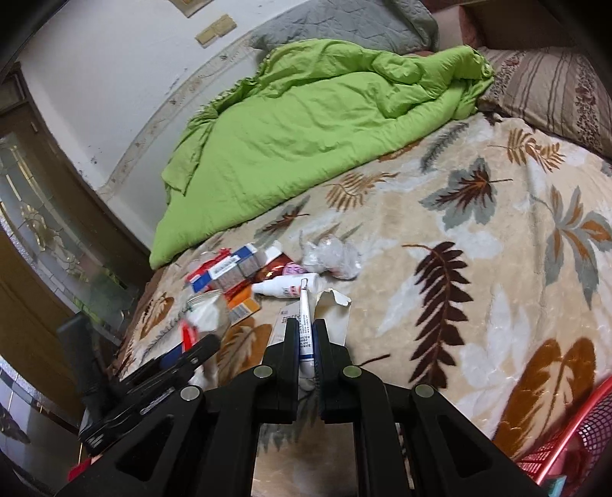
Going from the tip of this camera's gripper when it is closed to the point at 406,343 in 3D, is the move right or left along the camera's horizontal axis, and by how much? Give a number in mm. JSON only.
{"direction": "right", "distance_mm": 89}

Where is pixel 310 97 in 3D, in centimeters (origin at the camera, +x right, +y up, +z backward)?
(2.3, 47.9, -54.9)

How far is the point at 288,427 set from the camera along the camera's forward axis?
0.182m

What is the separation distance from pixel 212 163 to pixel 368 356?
675 mm

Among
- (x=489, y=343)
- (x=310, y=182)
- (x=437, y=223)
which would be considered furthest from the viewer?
(x=310, y=182)

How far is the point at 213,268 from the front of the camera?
32.9 centimetres

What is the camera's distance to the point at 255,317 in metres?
0.327

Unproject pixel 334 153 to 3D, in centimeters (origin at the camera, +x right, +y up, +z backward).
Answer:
(7.6, 26.3, -50.9)

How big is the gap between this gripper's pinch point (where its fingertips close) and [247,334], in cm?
20.5

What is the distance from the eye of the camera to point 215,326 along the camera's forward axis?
21.3 centimetres

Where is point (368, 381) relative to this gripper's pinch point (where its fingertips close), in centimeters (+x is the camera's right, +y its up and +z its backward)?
(2.2, -0.5, 5.6)

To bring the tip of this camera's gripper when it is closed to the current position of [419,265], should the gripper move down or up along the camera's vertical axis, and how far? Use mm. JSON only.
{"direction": "up", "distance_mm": 35}

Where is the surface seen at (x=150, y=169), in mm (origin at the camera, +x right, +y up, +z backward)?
(-768, 482, -937)

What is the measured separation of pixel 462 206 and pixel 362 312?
0.192 metres

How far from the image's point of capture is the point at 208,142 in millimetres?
647

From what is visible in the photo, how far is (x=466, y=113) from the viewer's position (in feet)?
1.224

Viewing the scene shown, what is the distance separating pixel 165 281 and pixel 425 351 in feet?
2.479

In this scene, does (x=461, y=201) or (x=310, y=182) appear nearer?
(x=461, y=201)

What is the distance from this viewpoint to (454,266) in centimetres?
20.0

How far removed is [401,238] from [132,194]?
1.351 metres

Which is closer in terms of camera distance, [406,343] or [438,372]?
[438,372]

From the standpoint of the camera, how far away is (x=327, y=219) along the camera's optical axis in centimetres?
40.0

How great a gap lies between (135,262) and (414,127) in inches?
53.92

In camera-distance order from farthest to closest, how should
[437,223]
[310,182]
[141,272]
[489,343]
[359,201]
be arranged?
[141,272], [310,182], [359,201], [437,223], [489,343]

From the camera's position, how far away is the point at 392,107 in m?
0.469

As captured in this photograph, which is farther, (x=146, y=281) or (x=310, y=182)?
(x=146, y=281)

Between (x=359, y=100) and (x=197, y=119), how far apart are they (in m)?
0.541
